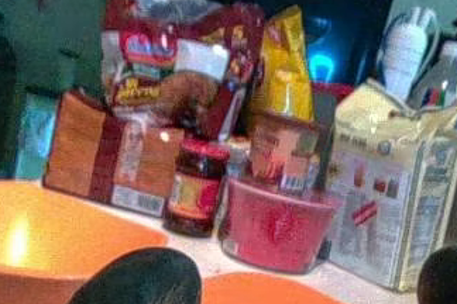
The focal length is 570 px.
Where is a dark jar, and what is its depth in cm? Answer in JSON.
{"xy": [189, 211], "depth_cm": 64.1}
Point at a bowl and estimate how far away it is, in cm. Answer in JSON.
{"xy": [274, 231], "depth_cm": 58.6}
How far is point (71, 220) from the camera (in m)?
0.43
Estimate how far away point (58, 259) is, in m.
0.40
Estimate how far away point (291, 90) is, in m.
0.69
